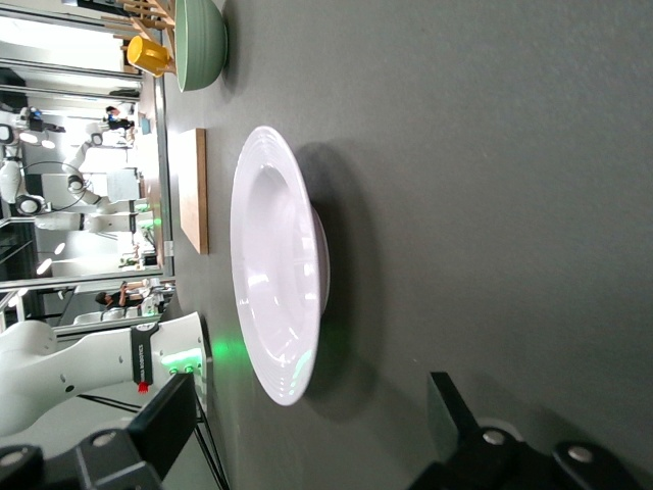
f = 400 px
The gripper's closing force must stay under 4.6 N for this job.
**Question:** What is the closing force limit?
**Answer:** The closing force limit is 4.6 N.

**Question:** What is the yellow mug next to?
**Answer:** The yellow mug is next to the green bowl.

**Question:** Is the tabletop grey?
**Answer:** Yes, it is grey.

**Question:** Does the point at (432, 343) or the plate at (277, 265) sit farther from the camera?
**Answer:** the plate at (277, 265)

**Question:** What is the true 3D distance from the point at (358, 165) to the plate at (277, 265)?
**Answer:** ~15.4 centimeters

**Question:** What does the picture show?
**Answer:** A sideways view of a grey tabletop with a shallow white dish, a wooden board, a green bowl, a yellow mug and white robot arms.

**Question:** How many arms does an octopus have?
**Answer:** Eight arms

